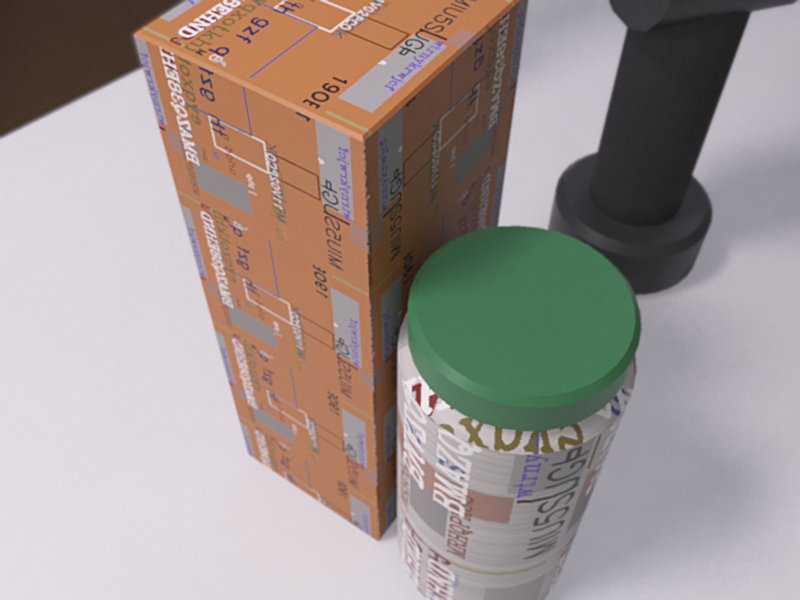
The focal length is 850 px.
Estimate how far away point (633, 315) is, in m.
0.216
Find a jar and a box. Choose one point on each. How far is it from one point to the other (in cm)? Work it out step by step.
Jar: at (507, 408), depth ≈ 20.3 cm
Box: at (329, 203), depth ≈ 19.9 cm
Offset across the image ≈ 6.5 cm
Depth offset = 20.3 - 19.9 = 0.4 cm
Straight-line distance = √(offset across the image² + depth offset²) = √(6.5² + 0.4²) = 6.5 cm
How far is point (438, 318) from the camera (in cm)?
21.6
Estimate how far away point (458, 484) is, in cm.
23.5
